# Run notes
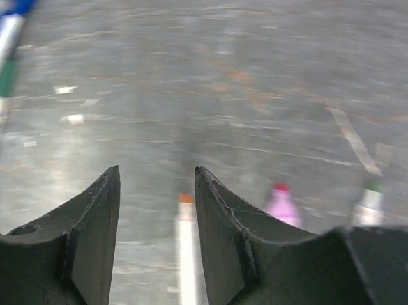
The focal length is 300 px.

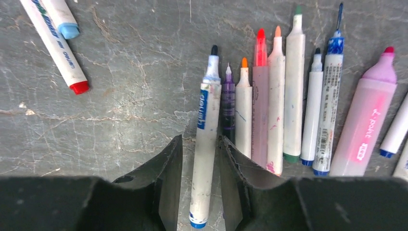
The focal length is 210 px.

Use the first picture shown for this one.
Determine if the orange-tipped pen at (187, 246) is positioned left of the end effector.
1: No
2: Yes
1
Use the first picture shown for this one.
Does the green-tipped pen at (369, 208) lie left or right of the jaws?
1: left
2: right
2
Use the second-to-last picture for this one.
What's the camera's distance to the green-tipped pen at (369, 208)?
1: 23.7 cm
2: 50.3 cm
1
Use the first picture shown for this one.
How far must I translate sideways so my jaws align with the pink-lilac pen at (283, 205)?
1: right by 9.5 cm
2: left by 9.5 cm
1
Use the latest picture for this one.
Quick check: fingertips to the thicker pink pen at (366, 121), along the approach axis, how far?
0.9 cm
